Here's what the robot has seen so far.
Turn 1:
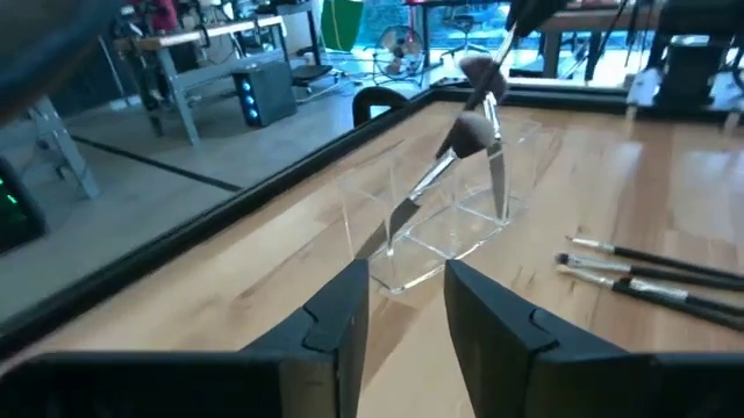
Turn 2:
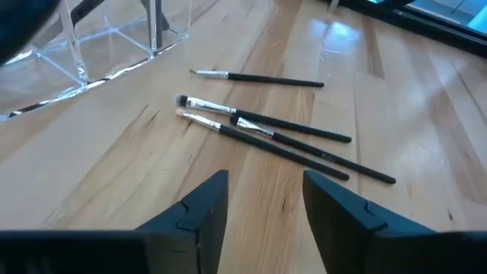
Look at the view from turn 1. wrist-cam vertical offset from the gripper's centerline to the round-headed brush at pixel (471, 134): Up by 0.018 m.
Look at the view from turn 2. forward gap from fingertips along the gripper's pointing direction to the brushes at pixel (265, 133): 0.091 m.
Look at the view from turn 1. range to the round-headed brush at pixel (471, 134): 0.253 m.
